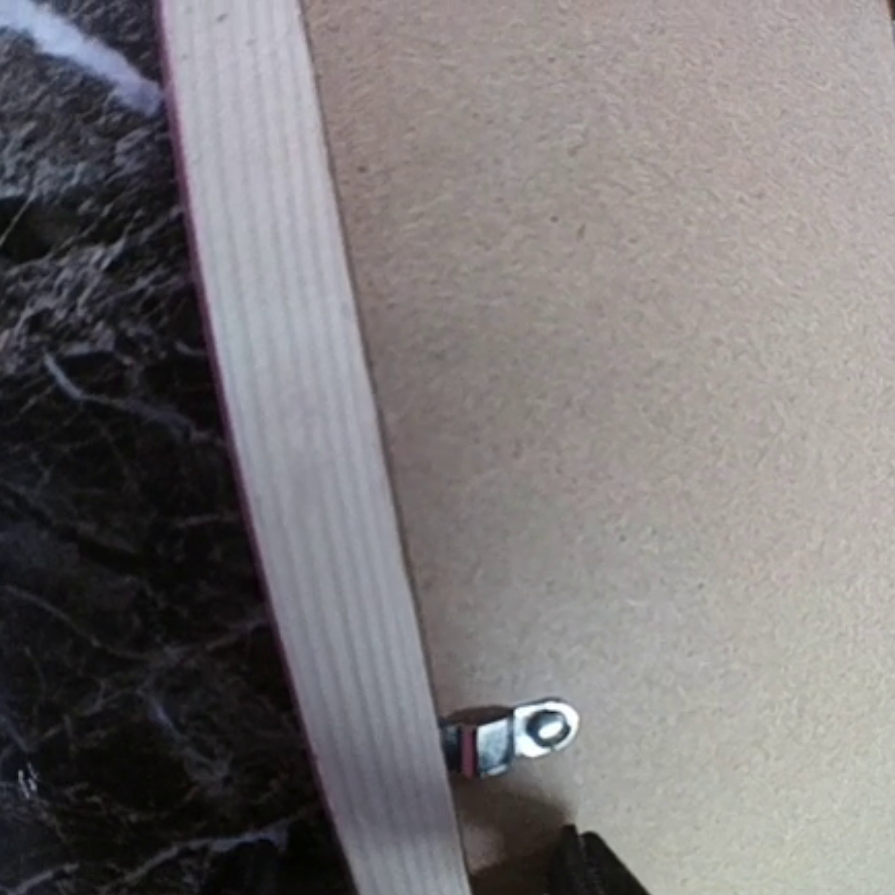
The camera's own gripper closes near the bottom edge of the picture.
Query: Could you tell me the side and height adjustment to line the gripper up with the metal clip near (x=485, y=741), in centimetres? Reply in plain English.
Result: It needs 0.9 centimeters right and 1.7 centimeters up.
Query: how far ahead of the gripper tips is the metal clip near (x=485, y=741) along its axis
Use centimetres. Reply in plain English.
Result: About 1.0 centimeters.
